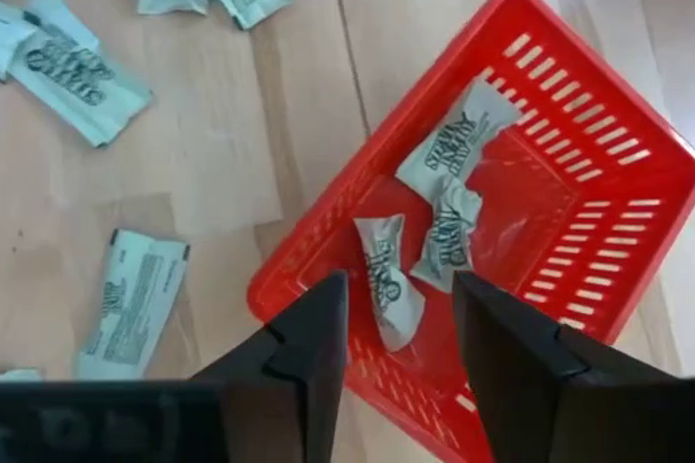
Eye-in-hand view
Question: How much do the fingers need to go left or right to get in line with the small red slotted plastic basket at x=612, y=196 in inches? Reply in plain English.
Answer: That's 4.1 inches right.

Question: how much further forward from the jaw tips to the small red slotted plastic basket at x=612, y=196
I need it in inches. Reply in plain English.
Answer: Estimated 3.9 inches.

